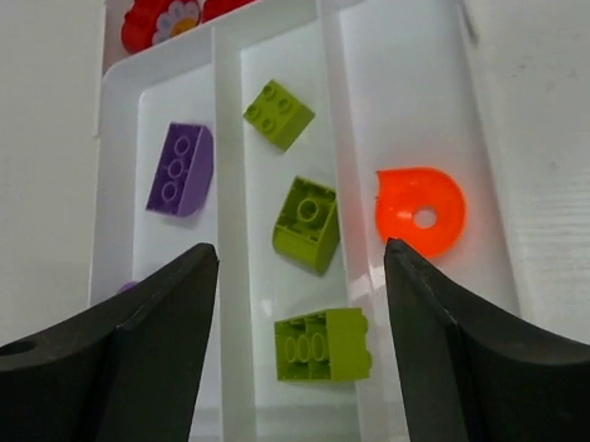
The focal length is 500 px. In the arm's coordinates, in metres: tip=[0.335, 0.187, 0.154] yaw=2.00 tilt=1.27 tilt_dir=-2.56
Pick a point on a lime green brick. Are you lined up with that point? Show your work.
Lime green brick: pixel (278, 114)
Where the gripper would land if lowered vertically: (424, 303)
Gap right in the image ≈ -0.073 m
Gap up in the image ≈ 0.117 m
Image right, in the arm's axes = (cos(yaw), sin(yaw)) = (cos(2.00), sin(2.00)) = (-0.416, 0.909)
Image up, in the arm's axes = (-sin(yaw), cos(yaw)) = (-0.909, -0.416)
Move = gap right × image right + gap up × image up = -0.073 × (-0.416, 0.909) + 0.117 × (-0.909, -0.416) = (-0.076, -0.115) m
Target = tip + move = (0.335, 0.187) + (-0.076, -0.115) = (0.259, 0.072) m
Distance to move = √((-0.076)² + (-0.115)²) = 0.138 m
Lined up (within 0.02 m)? 0.138 ≥ 0.02, so no
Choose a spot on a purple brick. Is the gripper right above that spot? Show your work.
Purple brick: pixel (182, 178)
Where the gripper would land if lowered vertically: (424, 303)
Gap right in the image ≈ -0.149 m
Gap up in the image ≈ 0.090 m
Image right, in the arm's axes = (cos(yaw), sin(yaw)) = (cos(2.00), sin(2.00)) = (-0.416, 0.909)
Image up, in the arm's axes = (-sin(yaw), cos(yaw)) = (-0.909, -0.416)
Move = gap right × image right + gap up × image up = -0.149 × (-0.416, 0.909) + 0.090 × (-0.909, -0.416) = (-0.020, -0.173) m
Target = tip + move = (0.335, 0.187) + (-0.020, -0.173) = (0.315, 0.014) m
Distance to move = √((-0.020)² + (-0.173)²) = 0.174 m
Lined up (within 0.02 m)? 0.174 ≥ 0.02, so no
